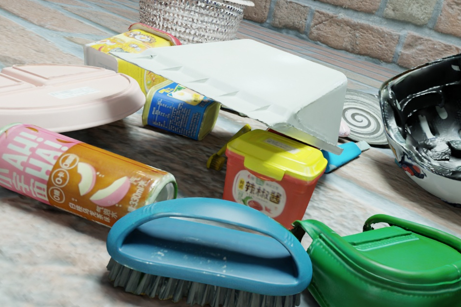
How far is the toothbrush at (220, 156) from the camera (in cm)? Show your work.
Opposite edges: (245, 124), (211, 169)
Actual size across the view ≈ 7.8 cm
Size in pixels = √((245 - 211)² + (169 - 124)²) = 56 px
Focal length ≈ 450 px
Distance = focal length × actual size / size in pixels = 450 × 7.8 / 56 = 62.7 cm
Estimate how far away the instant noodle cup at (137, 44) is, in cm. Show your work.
Opposite edges: (91, 42), (166, 80)
Actual size across the view ≈ 13.4 cm
Size in pixels = √((166 - 91)² + (80 - 42)²) = 84 px
Distance = focal length × actual size / size in pixels = 450 × 13.4 / 84 = 71.8 cm
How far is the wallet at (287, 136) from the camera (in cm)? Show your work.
Opposite edges: (266, 129), (320, 149)
Actual size across the view ≈ 9.0 cm
Size in pixels = √((320 - 266)² + (149 - 129)²) = 58 px
Distance = focal length × actual size / size in pixels = 450 × 9.0 / 58 = 69.8 cm
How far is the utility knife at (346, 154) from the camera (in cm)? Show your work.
Opposite edges: (327, 162), (370, 146)
Actual size across the view ≈ 7.4 cm
Size in pixels = √((370 - 327)² + (162 - 146)²) = 46 px
Distance = focal length × actual size / size in pixels = 450 × 7.4 / 46 = 72.4 cm
